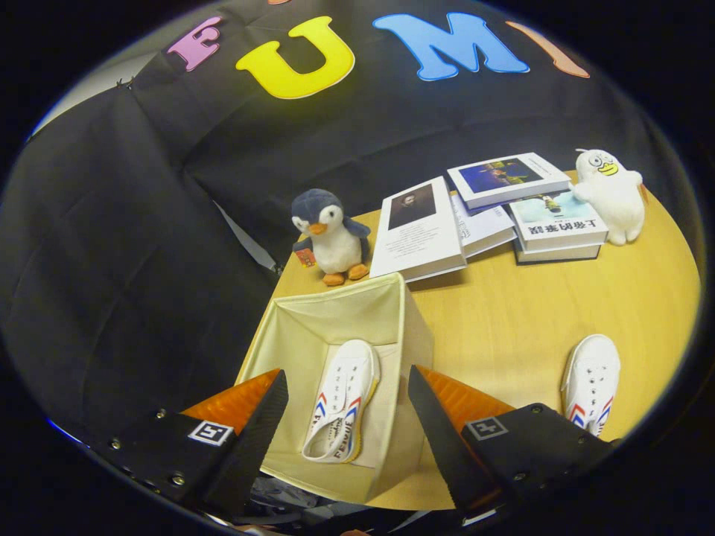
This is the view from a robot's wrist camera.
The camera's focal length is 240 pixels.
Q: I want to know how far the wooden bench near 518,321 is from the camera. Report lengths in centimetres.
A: 30.4cm
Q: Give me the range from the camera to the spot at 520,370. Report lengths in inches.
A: 9.9in
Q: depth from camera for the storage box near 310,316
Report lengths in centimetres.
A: 33.5cm
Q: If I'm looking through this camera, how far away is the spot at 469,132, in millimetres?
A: 538mm
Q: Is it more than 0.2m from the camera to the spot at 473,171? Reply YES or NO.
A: YES
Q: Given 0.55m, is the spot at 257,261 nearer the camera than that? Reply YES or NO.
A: NO
